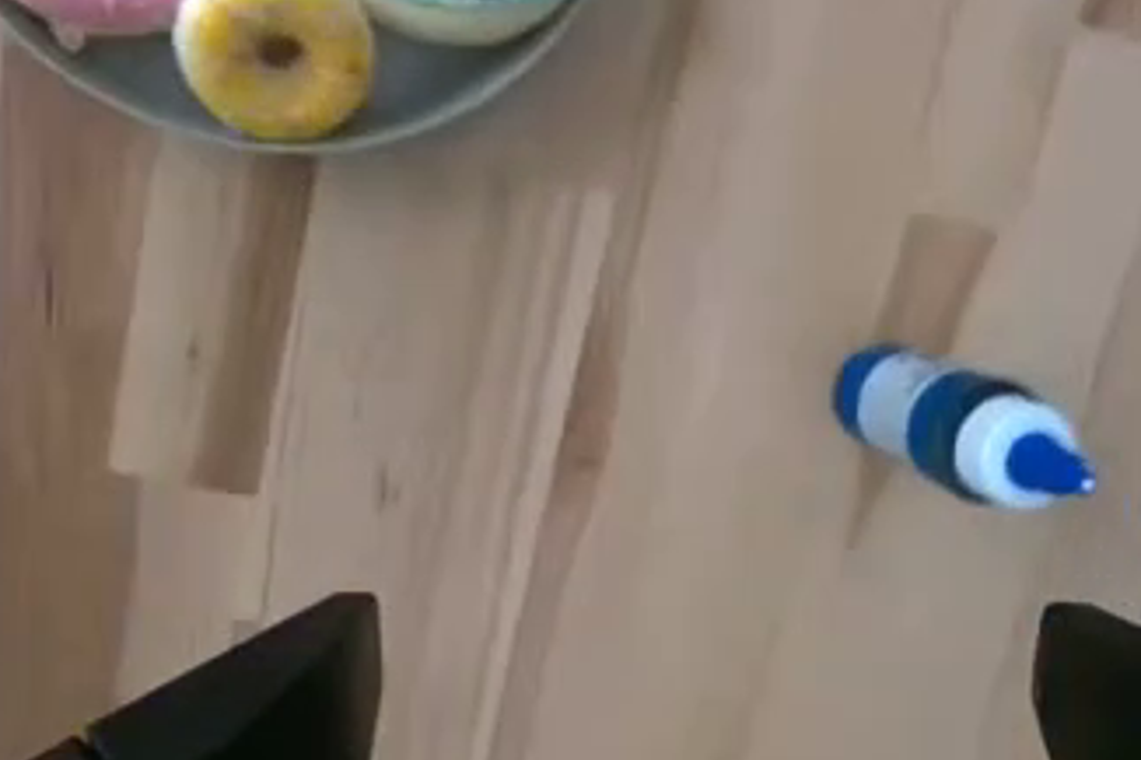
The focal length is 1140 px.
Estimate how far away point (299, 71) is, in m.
0.292
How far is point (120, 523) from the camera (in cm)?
34.0
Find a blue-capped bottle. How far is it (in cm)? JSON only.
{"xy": [981, 436], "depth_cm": 28.9}
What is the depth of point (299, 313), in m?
0.336
